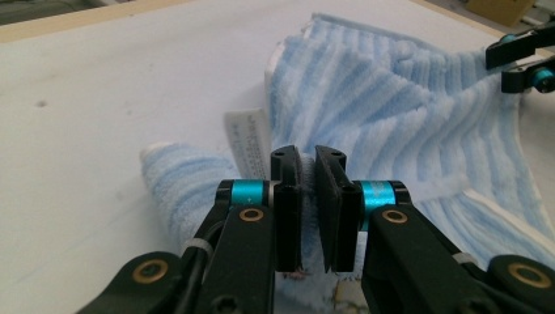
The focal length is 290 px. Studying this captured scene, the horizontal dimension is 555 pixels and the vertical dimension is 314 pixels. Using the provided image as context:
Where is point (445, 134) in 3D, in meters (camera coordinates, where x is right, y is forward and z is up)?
(0.138, 0.232, 0.019)

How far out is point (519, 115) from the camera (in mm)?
283

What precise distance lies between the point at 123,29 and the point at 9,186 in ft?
0.614

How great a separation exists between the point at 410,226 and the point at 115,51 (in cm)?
27.6

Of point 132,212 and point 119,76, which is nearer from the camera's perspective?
point 132,212

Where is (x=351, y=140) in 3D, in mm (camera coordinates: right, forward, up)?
(53, 204, 12)

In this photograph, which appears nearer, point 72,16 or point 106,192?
point 106,192

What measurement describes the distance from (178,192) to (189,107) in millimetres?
108

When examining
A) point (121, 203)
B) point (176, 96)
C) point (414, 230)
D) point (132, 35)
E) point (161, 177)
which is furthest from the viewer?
point (132, 35)

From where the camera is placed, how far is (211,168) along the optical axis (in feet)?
0.480

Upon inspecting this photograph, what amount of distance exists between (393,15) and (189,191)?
0.421m

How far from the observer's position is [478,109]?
0.256 meters

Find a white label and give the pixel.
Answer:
(246, 134)

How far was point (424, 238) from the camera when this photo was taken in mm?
63

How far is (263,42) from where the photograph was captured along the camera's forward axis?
30.2 cm

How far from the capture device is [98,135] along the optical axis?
0.186 m

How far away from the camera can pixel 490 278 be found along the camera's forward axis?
5.5 cm

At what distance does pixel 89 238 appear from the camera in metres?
0.142

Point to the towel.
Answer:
(405, 111)
